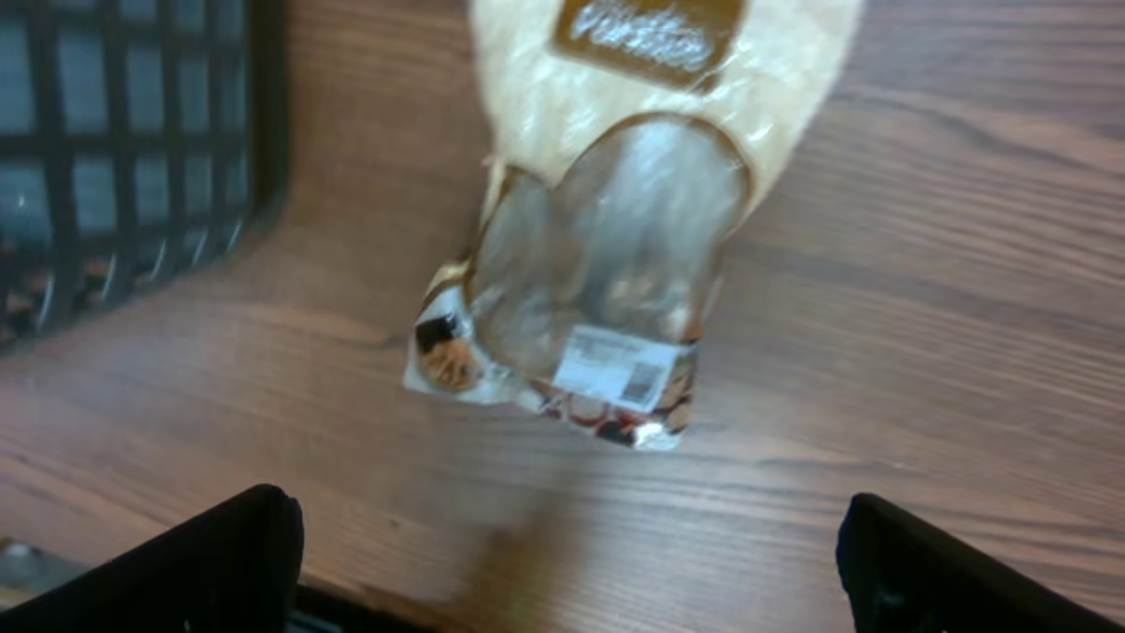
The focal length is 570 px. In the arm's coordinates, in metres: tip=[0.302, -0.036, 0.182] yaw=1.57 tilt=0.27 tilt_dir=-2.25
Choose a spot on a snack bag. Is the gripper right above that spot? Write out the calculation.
Snack bag: at (654, 95)
Going straight down, the gripper lands at: (643, 292)
Offset right in the image ~ 0.001 m
Offset up in the image ~ 0.081 m
Image right, in the arm's axes = (cos(yaw), sin(yaw)) = (cos(1.57), sin(1.57)) = (0.001, 1.000)
Image up, in the arm's axes = (-sin(yaw), cos(yaw)) = (-1.000, 0.001)
Move = offset right * image right + offset up * image up = 0.001 * (0.001, 1.000) + 0.081 * (-1.000, 0.001) = (-0.081, 0.001) m
Goal = tip + move = (0.302, -0.036) + (-0.081, 0.001) = (0.221, -0.035) m
Length of the move = sqrt((-0.081)**2 + 0.001**2) = 0.081 m
Lined up (within 0.02 m)? 0.081 >= 0.02, so no
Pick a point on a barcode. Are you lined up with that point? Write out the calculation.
Barcode: at (645, 371)
Going straight down, the gripper lands at: (643, 292)
Offset right in the image ~ 0.003 m
Offset up in the image ~ -0.036 m
Image right, in the arm's axes = (cos(yaw), sin(yaw)) = (cos(1.57), sin(1.57)) = (0.001, 1.000)
Image up, in the arm's axes = (-sin(yaw), cos(yaw)) = (-1.000, 0.001)
Move = offset right * image right + offset up * image up = 0.003 * (0.001, 1.000) + (-0.036) * (-1.000, 0.001) = (0.036, 0.003) m
Goal = tip + move = (0.302, -0.036) + (0.036, 0.003) = (0.338, -0.033) m
Length of the move = sqrt(0.036**2 + 0.003**2) = 0.036 m
Lined up (within 0.02 m)? 0.036 >= 0.02, so no
